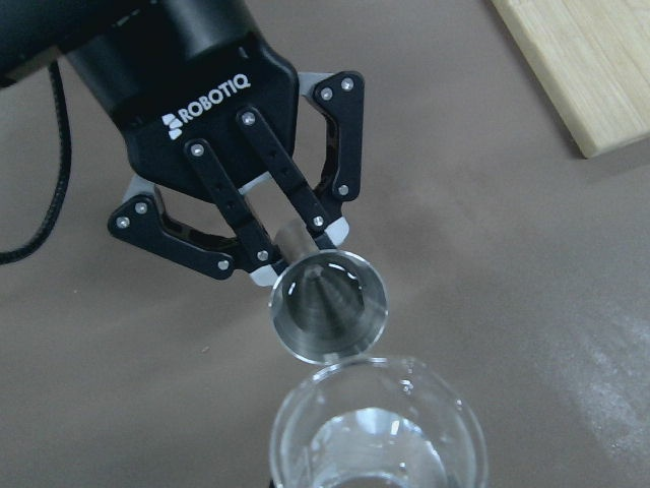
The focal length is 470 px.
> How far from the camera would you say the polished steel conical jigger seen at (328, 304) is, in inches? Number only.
7.9
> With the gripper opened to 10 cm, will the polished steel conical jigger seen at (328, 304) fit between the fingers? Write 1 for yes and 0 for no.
1
